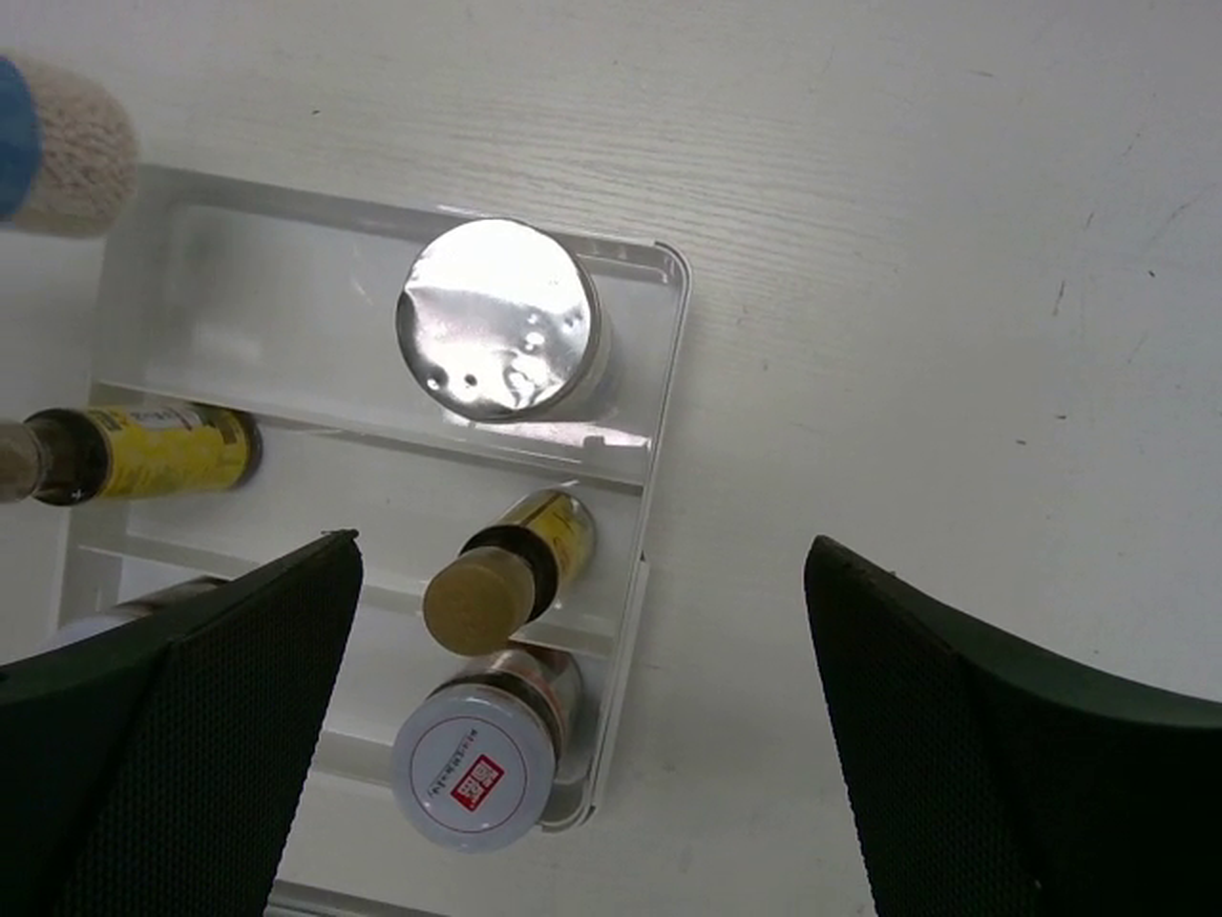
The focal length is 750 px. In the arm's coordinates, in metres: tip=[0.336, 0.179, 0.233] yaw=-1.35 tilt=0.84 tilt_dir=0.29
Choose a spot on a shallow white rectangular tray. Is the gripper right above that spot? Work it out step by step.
Shallow white rectangular tray: pixel (249, 295)
Spot straight below the gripper: (634, 482)
Gap right in the image ≈ -0.194 m
Gap up in the image ≈ 0.092 m
Image right, in the arm's axes = (cos(yaw), sin(yaw)) = (cos(-1.35), sin(-1.35)) = (0.219, -0.976)
Image up, in the arm's axes = (-sin(yaw), cos(yaw)) = (0.976, 0.219)
Move = gap right × image right + gap up × image up = -0.194 × (0.219, -0.976) + 0.092 × (0.976, 0.219) = (0.047, 0.209) m
Target = tip + move = (0.336, 0.179) + (0.047, 0.209) = (0.383, 0.388) m
Distance to move = √(0.047² + 0.209²) = 0.214 m
Lined up (within 0.02 m)? 0.214 ≥ 0.02, so no
